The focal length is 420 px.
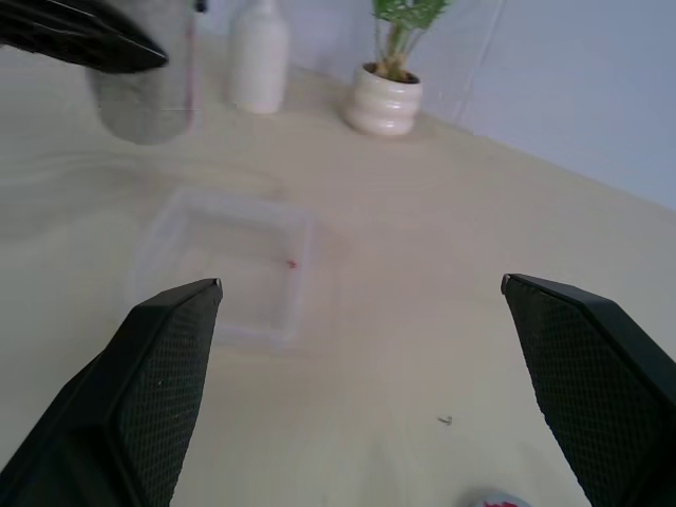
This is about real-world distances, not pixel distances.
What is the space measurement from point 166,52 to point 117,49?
20 mm

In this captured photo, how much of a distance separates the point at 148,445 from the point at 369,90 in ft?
1.777

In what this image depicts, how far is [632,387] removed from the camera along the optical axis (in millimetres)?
60

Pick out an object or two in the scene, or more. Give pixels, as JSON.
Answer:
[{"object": "clear box", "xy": [227, 270]}]

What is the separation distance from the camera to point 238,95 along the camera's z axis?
1.756ft

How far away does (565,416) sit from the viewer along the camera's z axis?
0.076 m

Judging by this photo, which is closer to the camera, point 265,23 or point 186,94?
point 186,94

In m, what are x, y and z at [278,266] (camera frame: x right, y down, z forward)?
(-0.043, 0.014, 0.322)

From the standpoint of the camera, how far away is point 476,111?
67.2 centimetres

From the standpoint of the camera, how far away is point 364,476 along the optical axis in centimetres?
21.1

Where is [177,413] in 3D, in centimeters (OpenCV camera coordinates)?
(-2.8, 2.9, 7.3)

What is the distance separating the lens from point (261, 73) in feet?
1.705

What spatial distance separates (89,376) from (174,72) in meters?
0.183

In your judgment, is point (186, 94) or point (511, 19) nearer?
point (186, 94)

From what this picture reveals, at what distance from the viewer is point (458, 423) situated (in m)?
0.237

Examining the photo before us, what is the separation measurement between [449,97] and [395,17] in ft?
0.633

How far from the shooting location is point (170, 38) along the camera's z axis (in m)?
0.188

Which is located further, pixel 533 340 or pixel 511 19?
pixel 511 19
